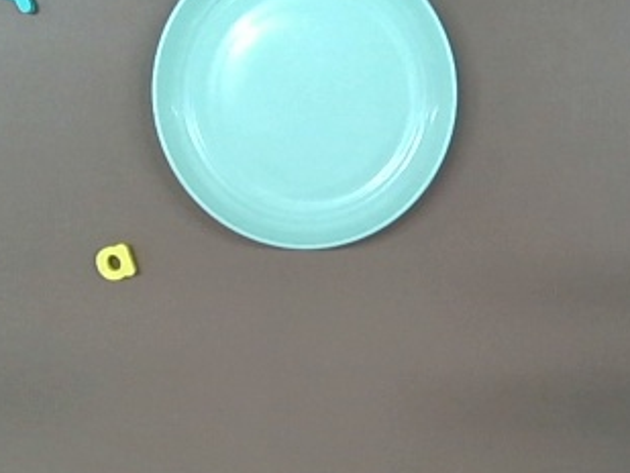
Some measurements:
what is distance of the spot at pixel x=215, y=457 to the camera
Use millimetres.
597 mm
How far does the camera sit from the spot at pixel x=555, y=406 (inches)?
23 in
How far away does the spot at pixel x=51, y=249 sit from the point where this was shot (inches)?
23 in
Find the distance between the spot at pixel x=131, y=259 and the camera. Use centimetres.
57 cm
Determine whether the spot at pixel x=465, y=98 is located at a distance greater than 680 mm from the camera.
Nope
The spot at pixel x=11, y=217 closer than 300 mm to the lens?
Nope
